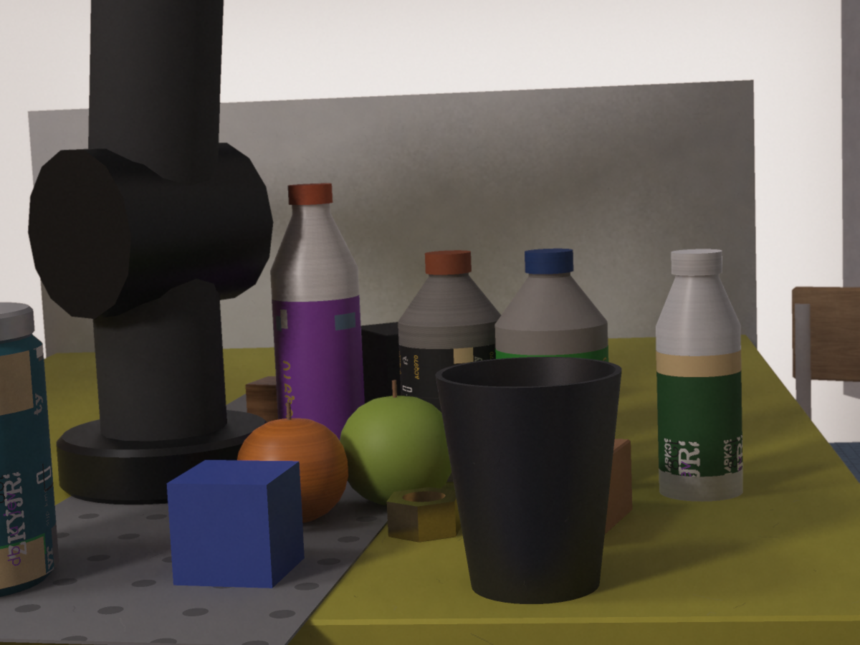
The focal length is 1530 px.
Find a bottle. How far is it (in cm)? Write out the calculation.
Pixel: (699, 383)
Opposite edges: (696, 249), (701, 501)
Span in pixels = √((701 - 696)² + (501 - 249)²) = 252 px
Actual span ≈ 14.9 cm
Depth = focal length × actual span / span in pixels = 1530 × 14.9 / 252 = 90.5 cm
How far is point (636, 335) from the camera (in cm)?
158.1
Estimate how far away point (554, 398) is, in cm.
70.3
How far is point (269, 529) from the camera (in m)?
0.762
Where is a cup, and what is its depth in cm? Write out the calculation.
Pixel: (532, 471)
Opposite edges: (453, 480), (610, 480)
Span in pixels = 610 - 453 = 157 px
Actual span ≈ 7.5 cm
Depth = focal length × actual span / span in pixels = 1530 × 7.5 / 157 = 73.1 cm
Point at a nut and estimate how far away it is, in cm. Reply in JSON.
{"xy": [423, 514], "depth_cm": 84.3}
